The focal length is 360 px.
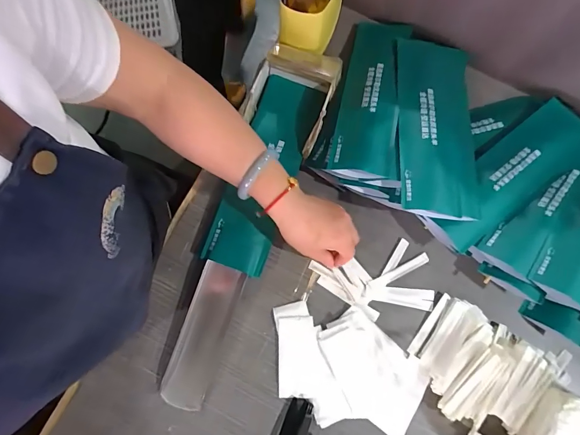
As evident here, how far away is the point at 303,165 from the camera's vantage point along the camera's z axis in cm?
49.6

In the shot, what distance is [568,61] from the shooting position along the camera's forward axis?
0.49 metres

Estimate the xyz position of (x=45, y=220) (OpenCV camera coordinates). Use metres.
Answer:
(-0.164, 0.002, 0.240)

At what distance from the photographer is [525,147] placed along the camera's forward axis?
1.594 ft

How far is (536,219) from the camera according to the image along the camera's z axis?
463 millimetres

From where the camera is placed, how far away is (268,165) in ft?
1.30

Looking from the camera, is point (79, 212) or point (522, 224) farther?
point (522, 224)

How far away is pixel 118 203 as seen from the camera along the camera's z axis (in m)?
0.30

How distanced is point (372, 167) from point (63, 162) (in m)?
0.32

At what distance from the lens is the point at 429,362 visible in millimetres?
446

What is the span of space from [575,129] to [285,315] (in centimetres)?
48.6

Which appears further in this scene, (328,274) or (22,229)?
(328,274)

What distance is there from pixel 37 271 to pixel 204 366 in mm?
265

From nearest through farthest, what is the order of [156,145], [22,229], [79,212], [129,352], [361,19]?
[22,229] → [79,212] → [129,352] → [361,19] → [156,145]

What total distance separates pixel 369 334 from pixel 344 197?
186 mm

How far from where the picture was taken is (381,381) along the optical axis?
0.45 m

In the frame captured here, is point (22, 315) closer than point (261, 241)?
Yes

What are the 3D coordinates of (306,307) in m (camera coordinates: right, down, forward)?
(0.022, 0.117, 0.465)

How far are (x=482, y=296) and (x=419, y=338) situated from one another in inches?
4.15

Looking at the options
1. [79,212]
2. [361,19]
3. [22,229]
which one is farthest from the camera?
[361,19]

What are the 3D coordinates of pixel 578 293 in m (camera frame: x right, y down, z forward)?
(0.331, 0.087, 0.410)

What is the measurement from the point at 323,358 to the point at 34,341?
31.2 centimetres

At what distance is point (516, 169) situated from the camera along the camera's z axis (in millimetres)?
477
